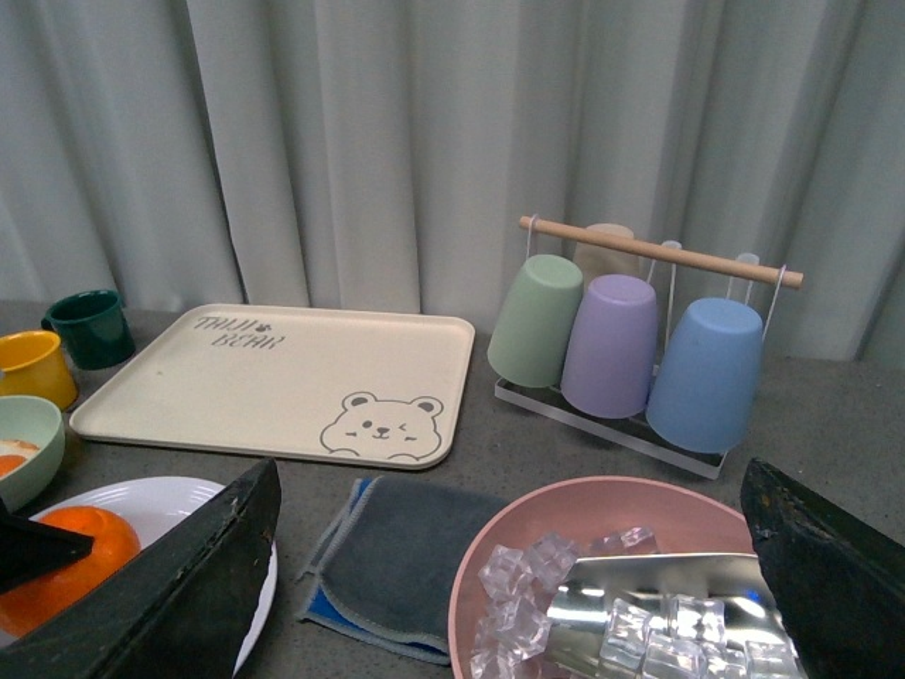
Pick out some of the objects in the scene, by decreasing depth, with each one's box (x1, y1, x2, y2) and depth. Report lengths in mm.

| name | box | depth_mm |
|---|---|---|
| dark green mug | [41, 290, 136, 369] | 628 |
| cream bear tray | [71, 304, 475, 468] | 608 |
| yellow mug | [0, 330, 78, 410] | 555 |
| pastel plastic cup | [571, 224, 641, 290] | 548 |
| light green bowl | [0, 396, 65, 512] | 513 |
| pastel plastic cup | [488, 255, 584, 388] | 505 |
| orange fruit | [0, 454, 25, 477] | 490 |
| pastel plastic cup | [561, 274, 659, 419] | 453 |
| white plate | [34, 477, 277, 672] | 429 |
| pastel plastic cup | [646, 298, 762, 454] | 419 |
| pink bowl | [448, 477, 754, 679] | 360 |
| clear ice cube | [525, 532, 580, 591] | 323 |
| clear ice cube | [478, 545, 533, 601] | 320 |
| orange fruit | [0, 506, 140, 637] | 315 |
| clear ice cube | [495, 598, 551, 661] | 294 |
| clear ice cube | [667, 594, 725, 648] | 288 |
| clear ice cube | [600, 598, 652, 669] | 285 |

